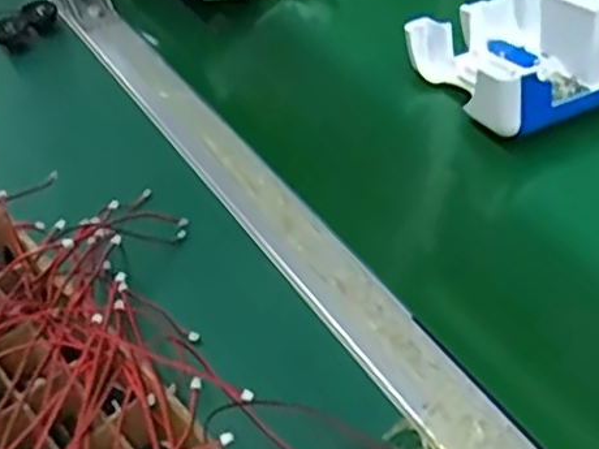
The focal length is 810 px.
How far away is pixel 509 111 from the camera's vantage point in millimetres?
539

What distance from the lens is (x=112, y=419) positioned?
0.386m

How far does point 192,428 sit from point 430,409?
12.7 cm

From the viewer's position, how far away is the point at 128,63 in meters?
0.712

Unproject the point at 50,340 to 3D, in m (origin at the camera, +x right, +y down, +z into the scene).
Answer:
(-0.125, 0.058, 0.408)

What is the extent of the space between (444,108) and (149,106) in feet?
0.787

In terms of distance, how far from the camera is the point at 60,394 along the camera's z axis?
1.267 ft

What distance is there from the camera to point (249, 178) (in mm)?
565

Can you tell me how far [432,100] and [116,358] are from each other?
36.2 cm

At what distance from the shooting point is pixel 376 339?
17.90 inches

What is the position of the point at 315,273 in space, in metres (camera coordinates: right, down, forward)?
(0.010, 0.030, 0.497)

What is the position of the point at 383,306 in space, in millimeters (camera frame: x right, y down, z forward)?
(49, 48, 469)

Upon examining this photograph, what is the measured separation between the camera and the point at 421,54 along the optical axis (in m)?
0.634

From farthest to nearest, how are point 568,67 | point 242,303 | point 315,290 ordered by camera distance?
point 568,67
point 242,303
point 315,290

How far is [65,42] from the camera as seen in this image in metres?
0.731

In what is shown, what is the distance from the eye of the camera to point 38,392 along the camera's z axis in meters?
0.394

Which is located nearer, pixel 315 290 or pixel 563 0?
pixel 315 290

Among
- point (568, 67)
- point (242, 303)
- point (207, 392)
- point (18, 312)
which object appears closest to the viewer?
point (207, 392)

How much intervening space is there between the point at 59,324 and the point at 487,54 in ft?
1.284

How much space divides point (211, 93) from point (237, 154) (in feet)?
0.638

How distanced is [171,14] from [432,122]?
320 mm

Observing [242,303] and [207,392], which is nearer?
[207,392]

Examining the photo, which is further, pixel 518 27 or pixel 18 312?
pixel 518 27
